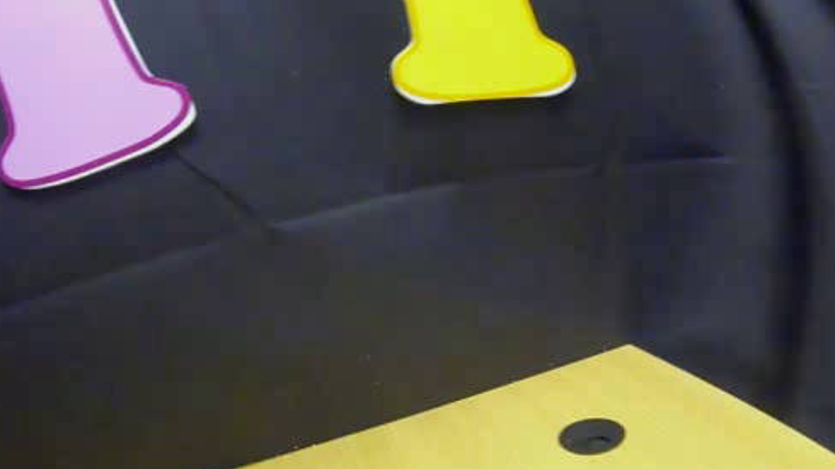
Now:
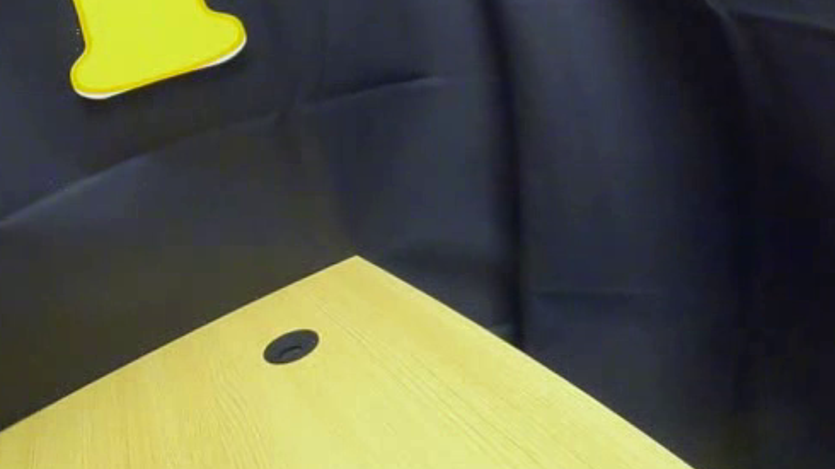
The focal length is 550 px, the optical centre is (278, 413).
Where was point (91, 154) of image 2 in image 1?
[398, 167]
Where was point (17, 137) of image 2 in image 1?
[321, 127]
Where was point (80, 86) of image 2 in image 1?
[403, 83]
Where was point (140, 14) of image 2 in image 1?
[471, 20]
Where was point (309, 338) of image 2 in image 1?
[613, 429]
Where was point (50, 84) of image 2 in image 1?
[363, 74]
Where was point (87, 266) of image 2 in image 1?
[370, 300]
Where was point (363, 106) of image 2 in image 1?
[670, 176]
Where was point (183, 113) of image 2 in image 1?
[506, 144]
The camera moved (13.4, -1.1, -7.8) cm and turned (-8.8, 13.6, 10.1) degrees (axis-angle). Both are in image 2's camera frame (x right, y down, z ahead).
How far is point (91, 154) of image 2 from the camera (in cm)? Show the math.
Same point in image 1: (398, 167)
Lens distortion: too large to triangulate
Estimated depth ≈ 42.6 cm
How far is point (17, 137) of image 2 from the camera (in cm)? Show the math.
Same point in image 1: (321, 127)
Lens distortion: too large to triangulate
Estimated depth ≈ 38.9 cm
